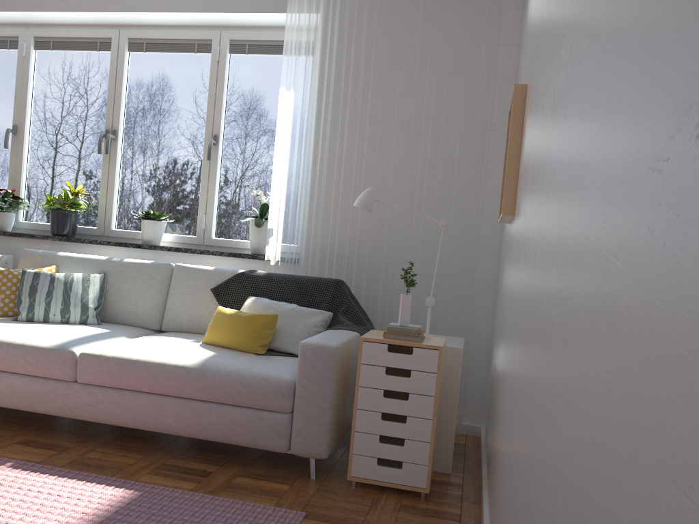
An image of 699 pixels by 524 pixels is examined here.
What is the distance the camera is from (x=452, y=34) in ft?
11.4

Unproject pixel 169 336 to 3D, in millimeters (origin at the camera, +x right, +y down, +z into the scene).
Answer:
(-959, 342, 3226)

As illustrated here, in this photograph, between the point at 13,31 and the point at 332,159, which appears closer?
the point at 332,159

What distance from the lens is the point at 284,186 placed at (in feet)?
12.2

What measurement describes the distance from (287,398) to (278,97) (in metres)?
2.25

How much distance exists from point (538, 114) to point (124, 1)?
335 centimetres

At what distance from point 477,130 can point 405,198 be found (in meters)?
0.56

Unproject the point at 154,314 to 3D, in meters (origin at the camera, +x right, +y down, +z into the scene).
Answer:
(-1.14, 0.25, 3.53)

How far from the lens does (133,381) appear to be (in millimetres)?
2728

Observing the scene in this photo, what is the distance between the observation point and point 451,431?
2.84 m

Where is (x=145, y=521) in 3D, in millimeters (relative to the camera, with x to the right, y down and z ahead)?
(-698, 853, 2073)

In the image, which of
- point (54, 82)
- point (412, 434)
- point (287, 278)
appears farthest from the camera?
point (54, 82)

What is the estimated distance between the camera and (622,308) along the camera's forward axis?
527mm

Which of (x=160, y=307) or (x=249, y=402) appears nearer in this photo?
(x=249, y=402)

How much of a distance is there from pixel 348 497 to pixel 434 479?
19.0 inches

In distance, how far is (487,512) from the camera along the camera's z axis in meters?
2.29

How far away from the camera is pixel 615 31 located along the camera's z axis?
2.22ft

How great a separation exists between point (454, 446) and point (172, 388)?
1405mm

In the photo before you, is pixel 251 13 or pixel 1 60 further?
pixel 1 60

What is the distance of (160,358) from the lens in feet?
9.02

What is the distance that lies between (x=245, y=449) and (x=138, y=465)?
52cm

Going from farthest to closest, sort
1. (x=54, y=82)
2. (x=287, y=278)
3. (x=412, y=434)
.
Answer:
(x=54, y=82) > (x=287, y=278) > (x=412, y=434)

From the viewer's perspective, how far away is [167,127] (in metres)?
4.21
